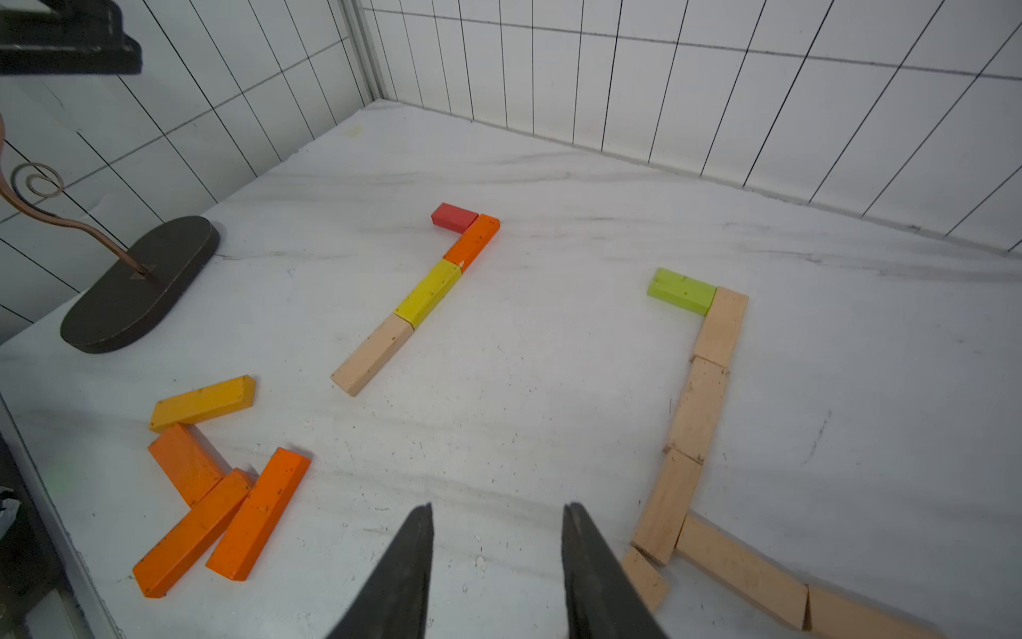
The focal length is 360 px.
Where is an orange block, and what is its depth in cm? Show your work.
Location: (232, 560)
Edges: (243, 504), (276, 524)
Size in the image = √((276 − 243)² + (524 − 504)²) = 39 px
Actual size ≈ 3.1 cm
Distance from the camera = focal length × actual size / size in the image = 360 × 3.1 / 39 = 28.6 cm
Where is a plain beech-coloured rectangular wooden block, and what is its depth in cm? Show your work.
Location: (722, 557)
Edges: (733, 591), (756, 555)
Size in the image = √((756 − 733)² + (591 − 555)²) = 43 px
Actual size ≈ 2.7 cm
Distance from the camera = focal length × actual size / size in the image = 360 × 2.7 / 43 = 22.6 cm
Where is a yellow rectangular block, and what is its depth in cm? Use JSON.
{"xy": [204, 404], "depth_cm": 34.9}
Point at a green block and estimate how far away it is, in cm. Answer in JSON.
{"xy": [683, 291], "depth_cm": 37.0}
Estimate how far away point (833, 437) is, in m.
0.289
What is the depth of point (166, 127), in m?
0.530
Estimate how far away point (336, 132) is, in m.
0.677
